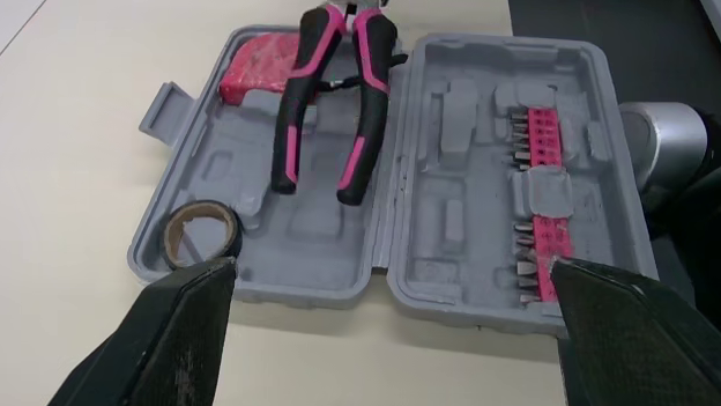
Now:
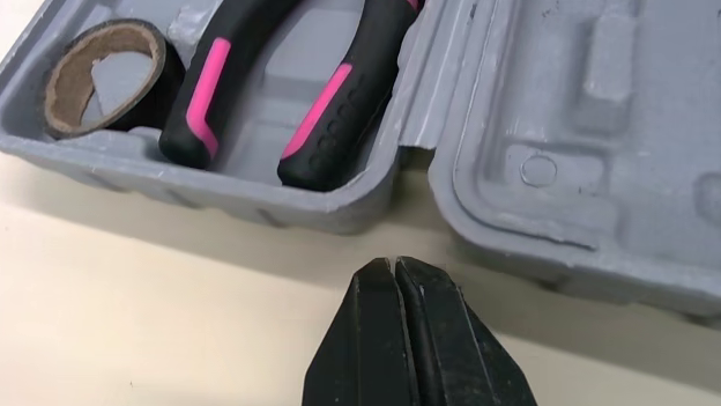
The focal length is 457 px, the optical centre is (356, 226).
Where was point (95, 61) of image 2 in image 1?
[184, 223]
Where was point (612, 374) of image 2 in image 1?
[469, 356]
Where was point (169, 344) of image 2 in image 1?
[260, 375]
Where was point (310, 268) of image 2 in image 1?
[329, 327]
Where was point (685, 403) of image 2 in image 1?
[497, 363]
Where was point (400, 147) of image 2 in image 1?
[372, 268]
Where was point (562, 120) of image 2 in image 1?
[437, 248]
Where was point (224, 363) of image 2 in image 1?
[294, 379]
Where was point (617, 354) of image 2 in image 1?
[470, 348]
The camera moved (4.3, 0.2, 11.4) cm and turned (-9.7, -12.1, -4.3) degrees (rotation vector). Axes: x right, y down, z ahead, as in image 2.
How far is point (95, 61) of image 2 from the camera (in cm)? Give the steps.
Match in image 1: (184, 223)
Lens distortion: small
With the camera's turn undone = (184, 223) rotated by (9.7, 12.1, 4.3) degrees = (289, 138)
Parallax in x = 289 - 95 = 194 px
Pixels from centre = 289 - 356 = -67 px
Depth = (focal length * move right - pixels from centre * move ahead) / parallax = (457 * 4.3 - (-67) * 11.4) / 194 = (1965.1 - (-763.8)) / 194 = 2728.9 / 194 = 14.1 cm
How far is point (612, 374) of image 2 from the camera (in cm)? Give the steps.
Match in image 1: (469, 356)
Lens distortion: small
With the camera's turn undone = (469, 356) rotated by (9.7, 12.1, 4.3) degrees = (565, 294)
Parallax in y = 294 - 374 = -80 px
Pixels from centre = 294 - 226 = 68 px
Depth = (focal length * move down - pixels from centre * move ahead) / parallax = (457 * 0.2 - 68 * 11.4) / (-80) = (91.4 - 775.2) / (-80) = -683.8 / (-80) = 8.5 cm
